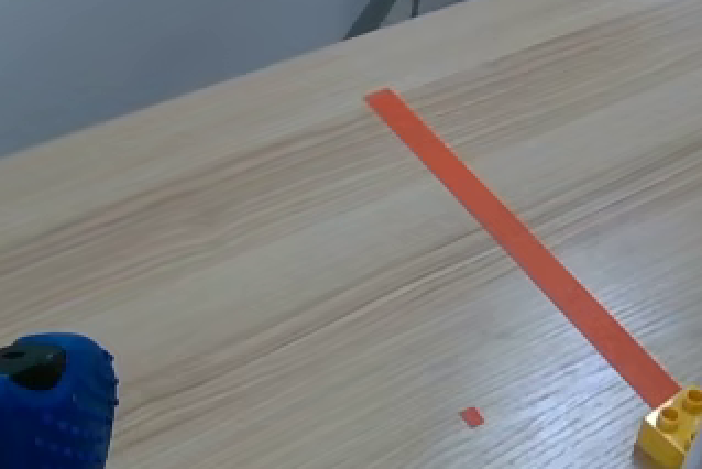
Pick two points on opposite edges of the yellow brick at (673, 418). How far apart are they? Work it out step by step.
Actual span ≈ 4.0 cm
Edge pixels: (651, 463), (691, 384)
Span in pixels = √((691 − 651)² + (463 − 384)²) = 89 px
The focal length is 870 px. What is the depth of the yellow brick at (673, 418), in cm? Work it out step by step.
Distance from the camera = focal length × actual span / span in pixels = 870 × 4.0 / 89 = 39.1 cm
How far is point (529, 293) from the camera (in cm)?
44.2
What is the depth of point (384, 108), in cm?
53.8
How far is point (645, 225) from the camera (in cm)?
47.3
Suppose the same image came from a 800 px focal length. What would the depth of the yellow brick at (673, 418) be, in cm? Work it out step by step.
Distance from the camera = focal length × actual span / span in pixels = 800 × 4.0 / 89 = 36.0 cm
